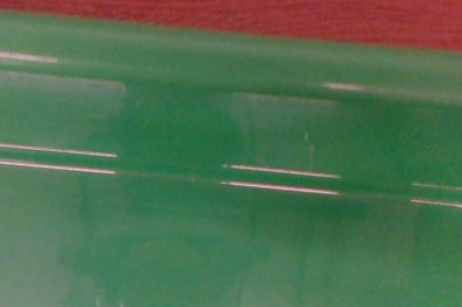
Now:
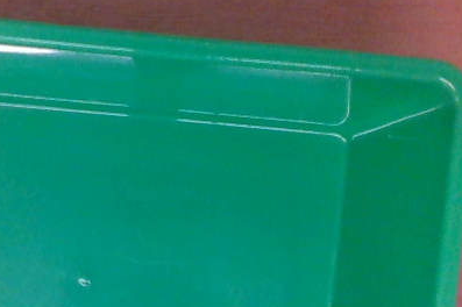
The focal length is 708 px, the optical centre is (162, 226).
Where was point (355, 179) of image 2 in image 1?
out of view
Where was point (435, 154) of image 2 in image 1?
out of view
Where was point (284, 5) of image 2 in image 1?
out of view
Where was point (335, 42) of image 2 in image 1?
out of view
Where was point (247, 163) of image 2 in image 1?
[306, 252]
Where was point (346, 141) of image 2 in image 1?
out of view
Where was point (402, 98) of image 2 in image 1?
out of view
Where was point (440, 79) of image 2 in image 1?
out of view
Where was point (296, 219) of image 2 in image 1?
out of view
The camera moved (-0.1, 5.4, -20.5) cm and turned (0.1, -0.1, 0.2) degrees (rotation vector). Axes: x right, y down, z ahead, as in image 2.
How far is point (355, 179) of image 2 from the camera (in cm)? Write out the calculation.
Same point in image 1: out of view, so can't triangulate
Depth ≈ 47.4 cm
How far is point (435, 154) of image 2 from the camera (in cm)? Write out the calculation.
Same point in image 1: out of view, so can't triangulate
Depth ≈ 37.6 cm
